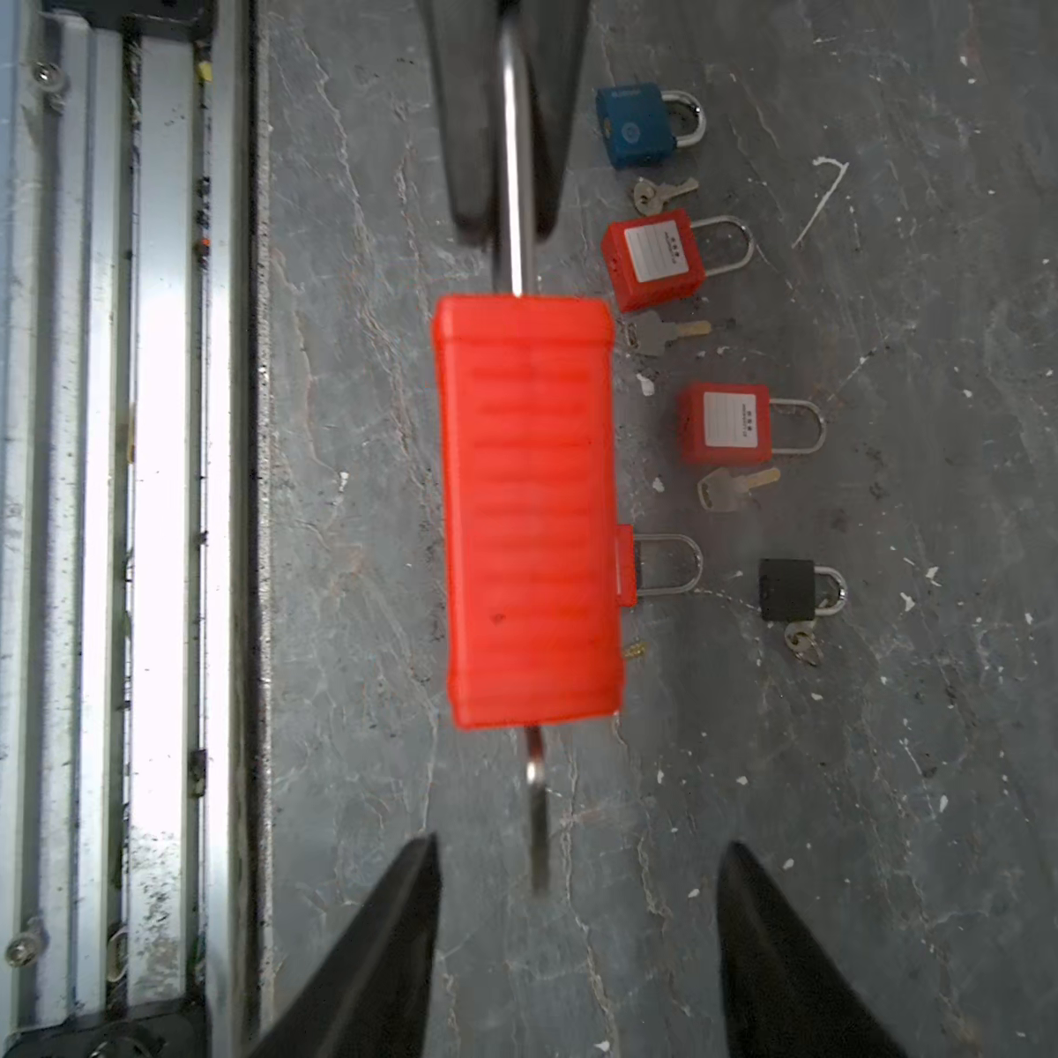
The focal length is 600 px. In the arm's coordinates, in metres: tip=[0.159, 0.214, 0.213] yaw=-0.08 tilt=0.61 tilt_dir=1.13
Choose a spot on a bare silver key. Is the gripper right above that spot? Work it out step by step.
Bare silver key: pixel (724, 487)
Where the gripper would land: (470, 680)
Offset right in the image: about 0.137 m
Offset up in the image: about 0.095 m
Image right, in the arm's axes = (cos(yaw), sin(yaw)) = (cos(-0.08), sin(-0.08)) = (0.997, -0.080)
Image up, in the arm's axes = (-sin(yaw), cos(yaw)) = (0.080, 0.997)
Move = offset right * image right + offset up * image up = 0.137 * (0.997, -0.080) + 0.095 * (0.080, 0.997) = (0.144, 0.084) m
Goal = tip + move = (0.159, 0.214) + (0.144, 0.084) = (0.303, 0.298) m
Length of the move = sqrt(0.144^2 + 0.084^2) = 0.167 m
Lined up (within 0.02 m)? 0.167 >= 0.02, so no
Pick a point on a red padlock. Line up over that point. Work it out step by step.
Red padlock: pixel (724, 413)
Where the gripper would land: (470, 680)
Offset right in the image: about 0.128 m
Offset up in the image: about 0.129 m
Image right, in the arm's axes = (cos(yaw), sin(yaw)) = (cos(-0.08), sin(-0.08)) = (0.997, -0.080)
Image up, in the arm's axes = (-sin(yaw), cos(yaw)) = (0.080, 0.997)
Move = offset right * image right + offset up * image up = 0.128 * (0.997, -0.080) + 0.129 * (0.080, 0.997) = (0.138, 0.118) m
Goal = tip + move = (0.159, 0.214) + (0.138, 0.118) = (0.297, 0.332) m
Length of the move = sqrt(0.138^2 + 0.118^2) = 0.182 m
Lined up before the move (within 0.02 m)? 0.182 >= 0.02, so no
